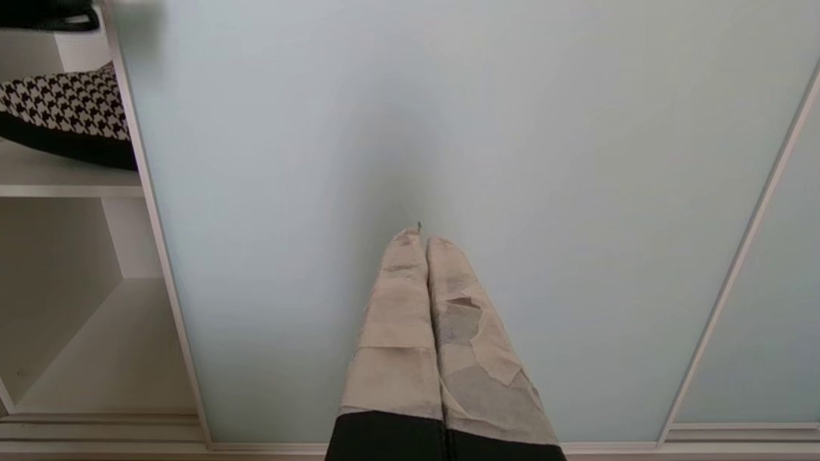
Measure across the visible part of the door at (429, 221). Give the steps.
Actual span ≈ 75.0 cm
Edge pixels: (162, 221), (747, 221)
Apparent span = 747 - 162 = 585 px
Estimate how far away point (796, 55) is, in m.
0.530
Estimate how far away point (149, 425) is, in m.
0.903
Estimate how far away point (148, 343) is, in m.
1.069
